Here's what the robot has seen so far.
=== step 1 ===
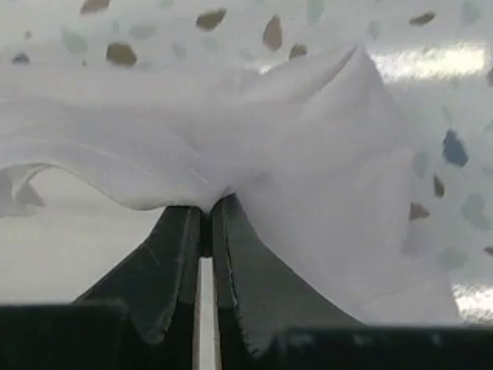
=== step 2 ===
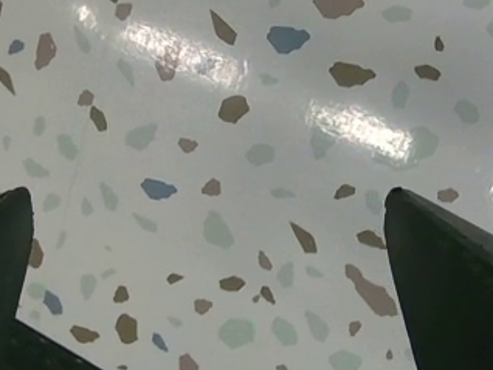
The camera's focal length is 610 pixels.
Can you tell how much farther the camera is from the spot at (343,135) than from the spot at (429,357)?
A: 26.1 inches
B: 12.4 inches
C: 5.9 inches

C

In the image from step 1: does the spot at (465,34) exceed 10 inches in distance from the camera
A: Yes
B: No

A

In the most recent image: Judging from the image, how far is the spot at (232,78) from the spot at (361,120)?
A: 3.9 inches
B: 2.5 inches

B

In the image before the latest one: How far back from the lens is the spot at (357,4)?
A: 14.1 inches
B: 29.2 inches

A

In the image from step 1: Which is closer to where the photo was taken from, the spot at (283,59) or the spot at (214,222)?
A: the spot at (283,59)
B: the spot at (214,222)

B

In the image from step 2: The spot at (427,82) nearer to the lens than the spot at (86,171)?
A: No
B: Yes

B

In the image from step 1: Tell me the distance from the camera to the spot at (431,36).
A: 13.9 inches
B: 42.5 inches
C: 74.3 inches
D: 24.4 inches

A

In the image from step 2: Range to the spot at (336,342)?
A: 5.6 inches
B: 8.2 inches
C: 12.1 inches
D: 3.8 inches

C

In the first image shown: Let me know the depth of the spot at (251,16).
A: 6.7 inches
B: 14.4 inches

B

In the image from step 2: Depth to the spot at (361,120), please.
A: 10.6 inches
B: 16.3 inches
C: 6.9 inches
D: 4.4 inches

A

